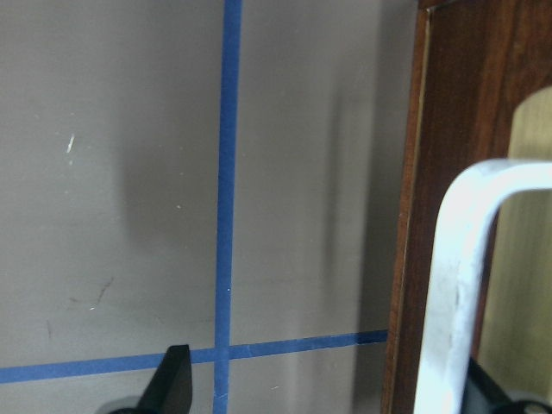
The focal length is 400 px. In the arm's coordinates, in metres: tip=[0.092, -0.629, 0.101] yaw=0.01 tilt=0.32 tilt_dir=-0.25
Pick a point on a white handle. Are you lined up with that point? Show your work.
White handle: at (466, 285)
Where the gripper would land: (247, 267)
Offset right in the image ≈ 0.037 m
Offset up in the image ≈ 0.039 m, after correcting for the viewing angle (in raw pixels, the point is below the landing spot)
Image right, in the arm's axes = (cos(yaw), sin(yaw)) = (cos(0.01), sin(0.01)) = (1.000, 0.010)
Image up, in the arm's axes = (-sin(yaw), cos(yaw)) = (-0.010, 1.000)
Move = offset right × image right + offset up × image up = 0.037 × (1.000, 0.010) + 0.039 × (-0.010, 1.000) = (0.037, 0.039) m
New position = tip + move = (0.092, -0.629) + (0.037, 0.039) = (0.129, -0.590) m
Length of the move = √(0.037² + 0.039²) = 0.054 m
Lined up (within 0.02 m)? 0.054 ≥ 0.02, so no
